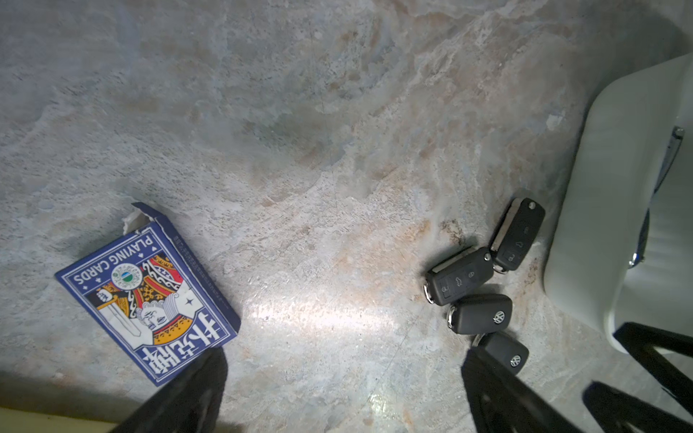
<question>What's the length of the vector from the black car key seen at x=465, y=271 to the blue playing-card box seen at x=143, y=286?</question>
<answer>Around 0.236 m.</answer>
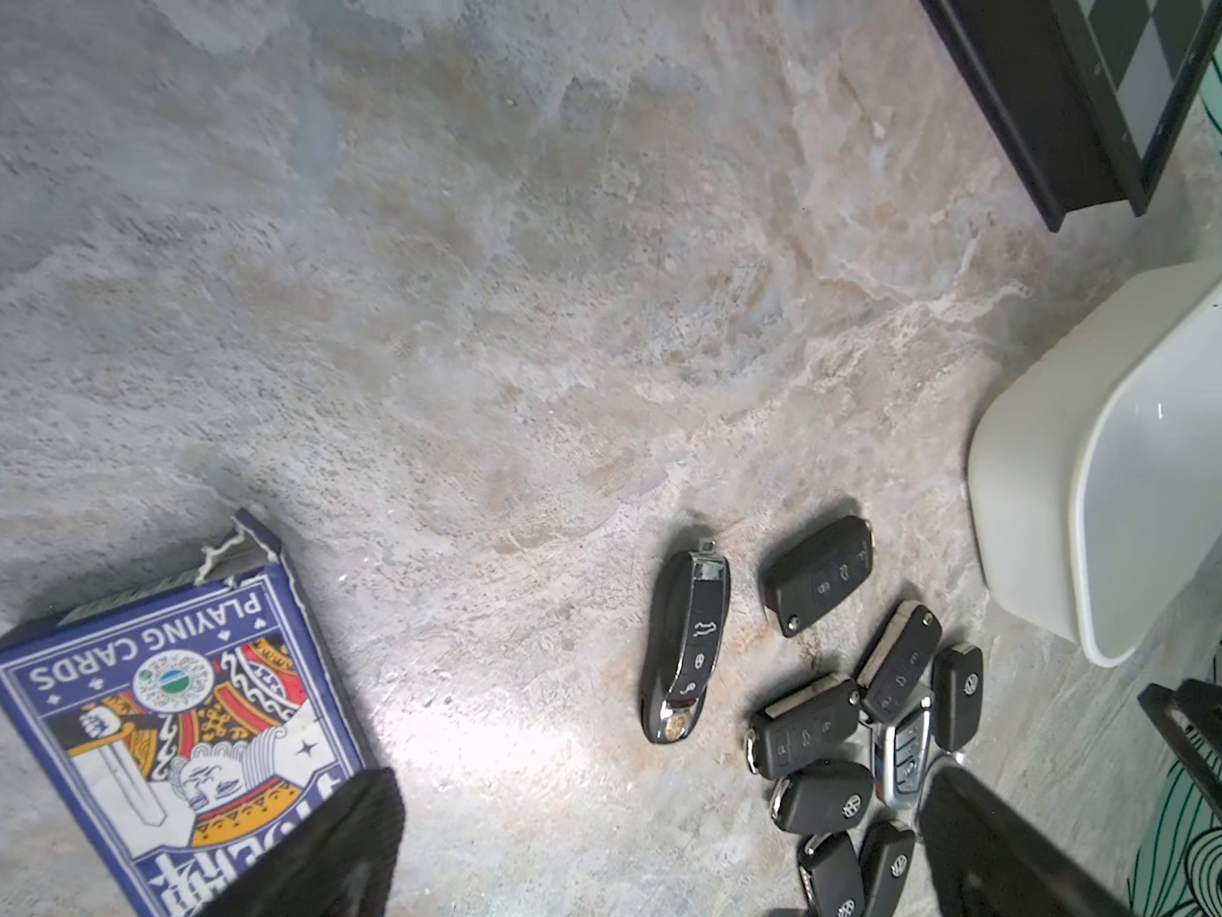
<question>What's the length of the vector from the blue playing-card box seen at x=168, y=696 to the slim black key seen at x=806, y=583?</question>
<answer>Around 0.216 m.</answer>
